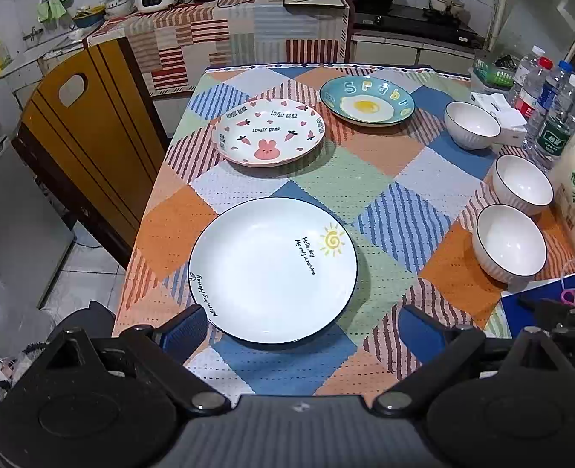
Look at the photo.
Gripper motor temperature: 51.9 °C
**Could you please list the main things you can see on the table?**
Plates, white bowls, bottles, patterned tablecloth

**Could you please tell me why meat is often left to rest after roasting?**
Resting lets the juices settle back through the meat, so less is lost when it is sliced.

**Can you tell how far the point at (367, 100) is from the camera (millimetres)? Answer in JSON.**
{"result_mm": 637}

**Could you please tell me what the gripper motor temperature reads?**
51.9 °C

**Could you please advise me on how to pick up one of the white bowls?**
Grip the rim gently and keep it level.

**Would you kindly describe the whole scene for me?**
A table covered with a colourful patchwork-style cloth holds several plates and white bowls, with clear bottles at the far right corner. A wooden chair stands to the left, and a counter with more items is in the background. The dark gripper of the robot is visible at the bottom of the view.

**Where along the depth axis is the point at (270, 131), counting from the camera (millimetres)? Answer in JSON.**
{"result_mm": 571}

